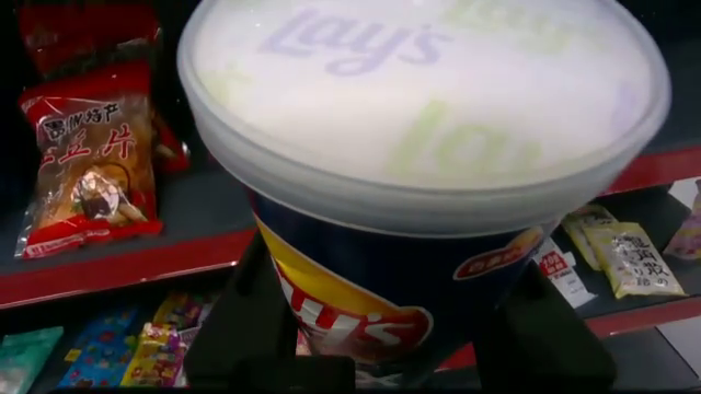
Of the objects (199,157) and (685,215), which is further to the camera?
(685,215)

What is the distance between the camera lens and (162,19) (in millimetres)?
558

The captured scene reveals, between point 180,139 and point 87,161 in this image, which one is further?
point 180,139

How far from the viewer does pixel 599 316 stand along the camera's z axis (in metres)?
0.713

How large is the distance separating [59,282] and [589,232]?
1002 millimetres

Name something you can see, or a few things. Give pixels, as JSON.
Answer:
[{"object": "held can", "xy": [416, 130]}]

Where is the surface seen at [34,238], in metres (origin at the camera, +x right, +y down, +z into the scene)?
(-0.402, 0.040, 0.439)

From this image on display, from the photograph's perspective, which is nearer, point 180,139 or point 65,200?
point 65,200

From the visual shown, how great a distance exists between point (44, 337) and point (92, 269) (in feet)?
1.916

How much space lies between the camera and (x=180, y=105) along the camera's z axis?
607mm

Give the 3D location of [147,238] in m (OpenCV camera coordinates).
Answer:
(-0.258, 0.040, 0.436)

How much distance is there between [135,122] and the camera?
482 millimetres

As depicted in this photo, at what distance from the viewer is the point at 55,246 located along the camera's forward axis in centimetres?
43.7

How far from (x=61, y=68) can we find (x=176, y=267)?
385 millimetres

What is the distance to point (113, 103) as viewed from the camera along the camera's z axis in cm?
48.5

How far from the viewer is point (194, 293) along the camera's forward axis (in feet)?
2.854

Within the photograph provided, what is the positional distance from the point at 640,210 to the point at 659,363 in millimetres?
476

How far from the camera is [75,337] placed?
0.811m
